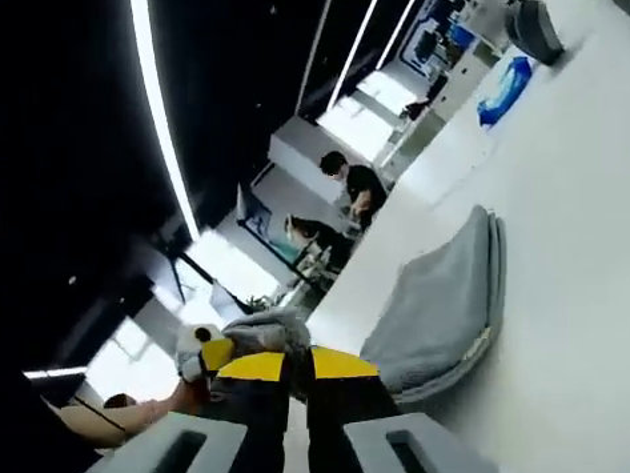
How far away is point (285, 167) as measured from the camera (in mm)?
5080

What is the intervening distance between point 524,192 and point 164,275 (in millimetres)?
1246

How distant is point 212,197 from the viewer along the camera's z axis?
4.418 metres

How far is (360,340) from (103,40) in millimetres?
2392

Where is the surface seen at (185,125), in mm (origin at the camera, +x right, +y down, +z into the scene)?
(-1442, -1247, 2769)

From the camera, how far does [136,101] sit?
1965 millimetres

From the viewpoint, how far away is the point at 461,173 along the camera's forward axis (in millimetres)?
501

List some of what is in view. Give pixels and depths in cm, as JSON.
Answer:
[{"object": "towel", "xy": [441, 299], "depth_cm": 26.5}]

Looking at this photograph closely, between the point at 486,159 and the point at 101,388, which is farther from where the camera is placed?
the point at 101,388

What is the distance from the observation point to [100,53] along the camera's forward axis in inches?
51.21

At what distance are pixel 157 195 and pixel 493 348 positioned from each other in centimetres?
375.3

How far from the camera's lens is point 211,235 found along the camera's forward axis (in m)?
4.904

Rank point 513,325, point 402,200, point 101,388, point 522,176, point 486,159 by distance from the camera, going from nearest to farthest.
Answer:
1. point 513,325
2. point 522,176
3. point 486,159
4. point 402,200
5. point 101,388

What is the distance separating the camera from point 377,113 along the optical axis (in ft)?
19.367

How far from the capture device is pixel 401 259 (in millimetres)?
533

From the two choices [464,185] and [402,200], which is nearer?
[464,185]

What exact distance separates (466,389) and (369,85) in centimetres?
693.5

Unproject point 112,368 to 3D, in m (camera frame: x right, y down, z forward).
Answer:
(-3.410, 2.366, 3.547)
